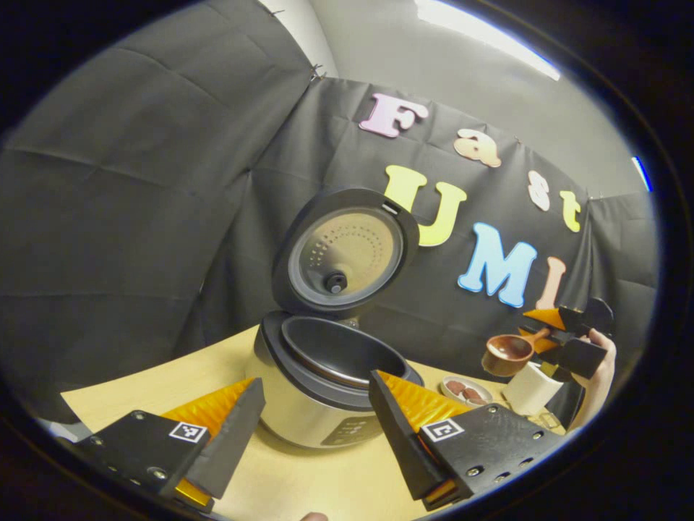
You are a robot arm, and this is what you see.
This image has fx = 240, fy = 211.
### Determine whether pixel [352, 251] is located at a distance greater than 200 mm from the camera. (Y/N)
Y

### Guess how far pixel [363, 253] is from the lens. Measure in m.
around 0.414 m

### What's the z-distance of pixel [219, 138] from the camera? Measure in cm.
around 60.9 cm

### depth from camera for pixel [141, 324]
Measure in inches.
around 20.0 in

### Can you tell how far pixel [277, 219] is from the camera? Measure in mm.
around 862 mm

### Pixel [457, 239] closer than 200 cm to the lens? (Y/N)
Y

